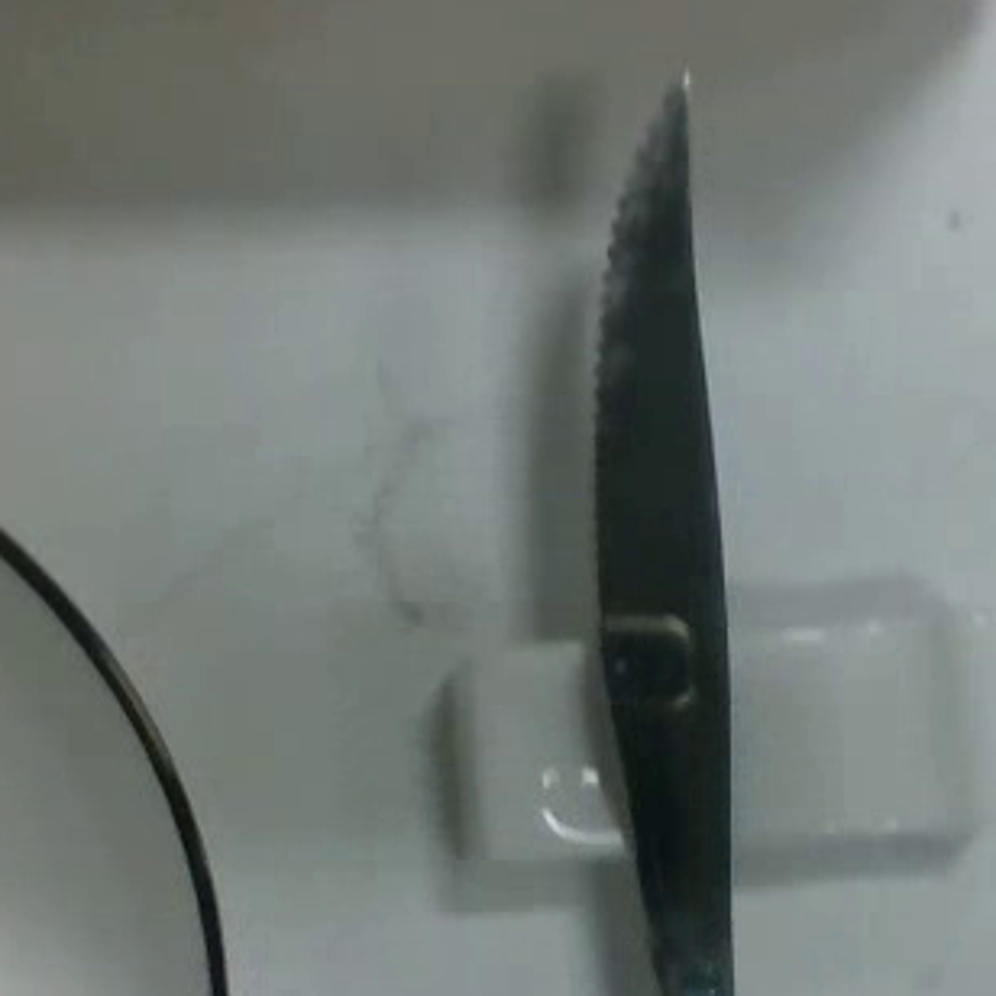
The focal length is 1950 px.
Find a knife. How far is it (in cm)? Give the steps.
Position in the image: (654, 451)
Edges: (618, 754), (728, 747)
Span in the image = √((728 - 618)² + (754 - 747)²) = 110 px
Real span ≈ 1.4 cm
Depth = focal length · real span / span in the image = 1950 · 1.4 / 110 = 24.8 cm
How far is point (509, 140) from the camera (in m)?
0.277
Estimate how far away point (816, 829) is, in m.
0.252
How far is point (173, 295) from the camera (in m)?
0.276
